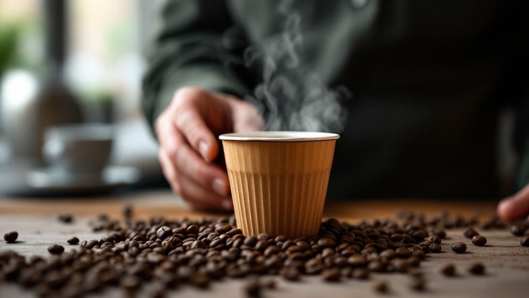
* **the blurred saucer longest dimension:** 14.6 cm
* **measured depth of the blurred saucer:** 94.4 cm
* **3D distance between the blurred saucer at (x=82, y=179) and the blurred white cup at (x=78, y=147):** 4.7 cm
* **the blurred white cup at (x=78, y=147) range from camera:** 96.3 cm
